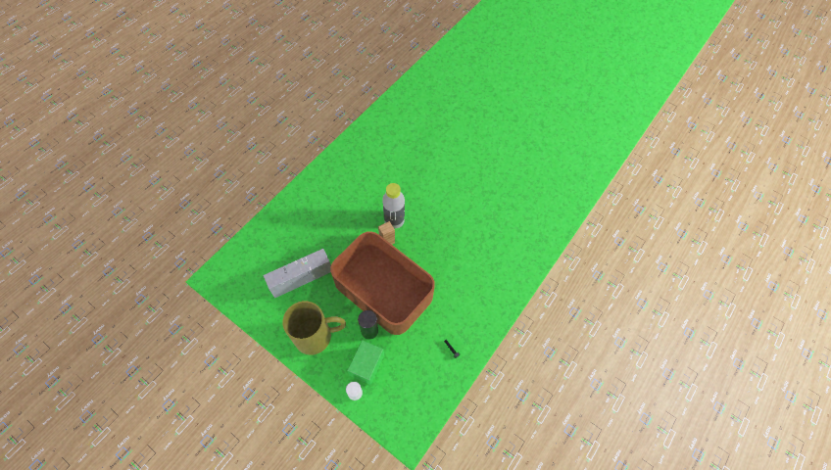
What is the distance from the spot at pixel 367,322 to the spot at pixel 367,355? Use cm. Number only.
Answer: 6
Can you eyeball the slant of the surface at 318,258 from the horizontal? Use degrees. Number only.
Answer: 1
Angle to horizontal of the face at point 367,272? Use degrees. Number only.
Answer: 0
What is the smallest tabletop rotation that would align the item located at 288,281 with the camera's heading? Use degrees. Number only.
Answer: 60
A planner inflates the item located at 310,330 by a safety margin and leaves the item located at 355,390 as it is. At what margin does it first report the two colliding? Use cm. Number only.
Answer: 9
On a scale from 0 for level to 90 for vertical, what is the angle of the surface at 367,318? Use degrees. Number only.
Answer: 0
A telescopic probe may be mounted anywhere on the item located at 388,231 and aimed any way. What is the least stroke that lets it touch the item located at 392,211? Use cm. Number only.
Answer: 2
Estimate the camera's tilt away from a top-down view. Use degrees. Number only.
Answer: 28
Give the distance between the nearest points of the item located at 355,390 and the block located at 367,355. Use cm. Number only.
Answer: 1
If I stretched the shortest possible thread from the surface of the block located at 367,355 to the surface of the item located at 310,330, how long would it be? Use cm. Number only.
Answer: 4
